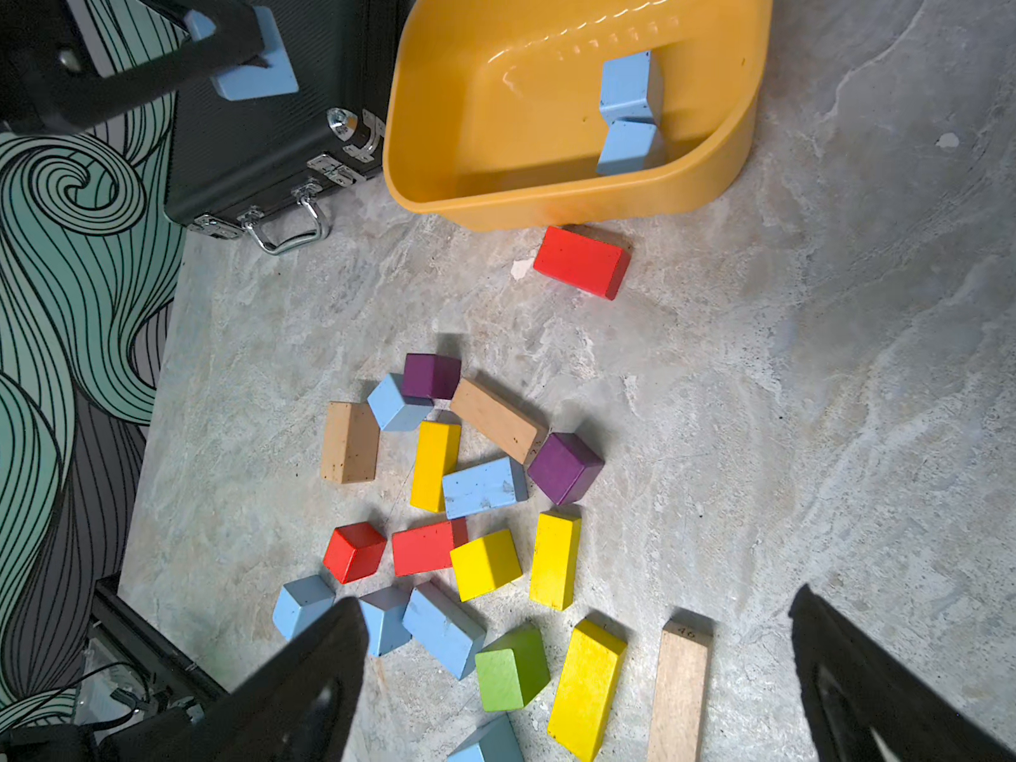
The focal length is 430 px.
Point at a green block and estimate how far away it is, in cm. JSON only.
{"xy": [513, 670], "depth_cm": 25.0}
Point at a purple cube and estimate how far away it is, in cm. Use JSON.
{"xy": [432, 371], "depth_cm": 30.6}
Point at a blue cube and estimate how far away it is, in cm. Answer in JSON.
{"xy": [305, 599], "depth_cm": 34.1}
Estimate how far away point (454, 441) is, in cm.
31.8
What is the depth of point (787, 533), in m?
0.220
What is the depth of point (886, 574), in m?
0.201
